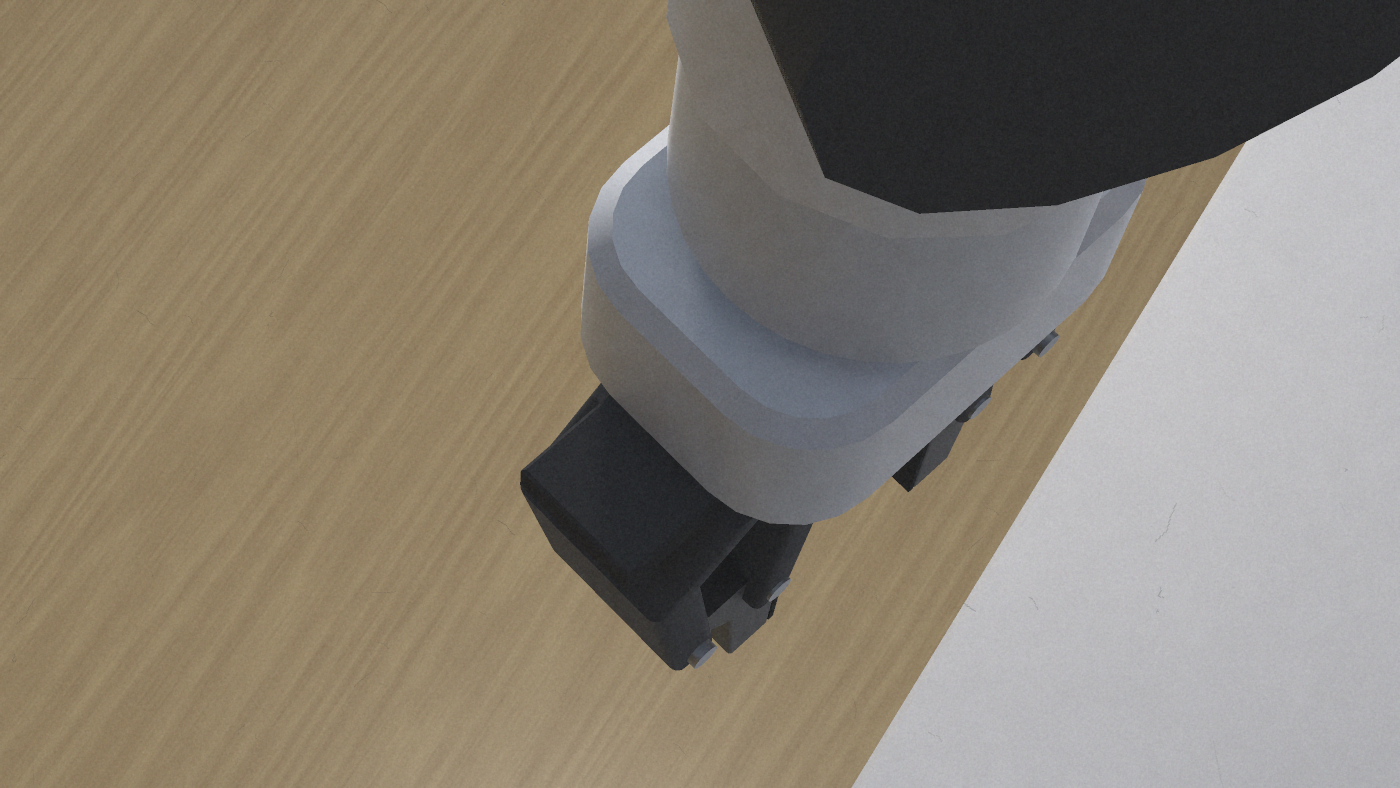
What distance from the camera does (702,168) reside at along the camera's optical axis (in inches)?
13.72

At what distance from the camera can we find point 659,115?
153.8cm

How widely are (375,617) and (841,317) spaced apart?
1.088 metres

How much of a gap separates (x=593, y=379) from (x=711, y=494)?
1086 millimetres

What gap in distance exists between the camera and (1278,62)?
28.0cm

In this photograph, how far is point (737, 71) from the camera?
31.7 centimetres

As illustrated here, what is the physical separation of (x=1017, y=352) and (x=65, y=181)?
118.0 cm

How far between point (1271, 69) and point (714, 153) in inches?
3.13

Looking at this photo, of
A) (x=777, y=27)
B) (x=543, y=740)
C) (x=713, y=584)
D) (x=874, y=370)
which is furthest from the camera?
(x=543, y=740)

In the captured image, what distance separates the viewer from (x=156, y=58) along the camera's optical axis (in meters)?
1.545

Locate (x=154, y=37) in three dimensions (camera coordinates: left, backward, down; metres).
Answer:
(0.278, -1.550, -0.181)

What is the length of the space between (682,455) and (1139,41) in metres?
0.133

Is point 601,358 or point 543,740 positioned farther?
point 543,740

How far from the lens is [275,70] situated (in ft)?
5.064

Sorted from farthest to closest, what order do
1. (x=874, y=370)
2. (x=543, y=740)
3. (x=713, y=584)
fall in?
(x=543, y=740)
(x=713, y=584)
(x=874, y=370)

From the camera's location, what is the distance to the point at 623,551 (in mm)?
388

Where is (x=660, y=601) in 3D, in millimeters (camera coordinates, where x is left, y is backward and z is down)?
(5, -402, 27)

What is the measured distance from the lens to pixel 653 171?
375 mm

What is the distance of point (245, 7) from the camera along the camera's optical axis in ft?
5.113

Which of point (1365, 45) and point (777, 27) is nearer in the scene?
point (777, 27)

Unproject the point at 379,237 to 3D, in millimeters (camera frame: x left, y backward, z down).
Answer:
(158, -1505, -77)
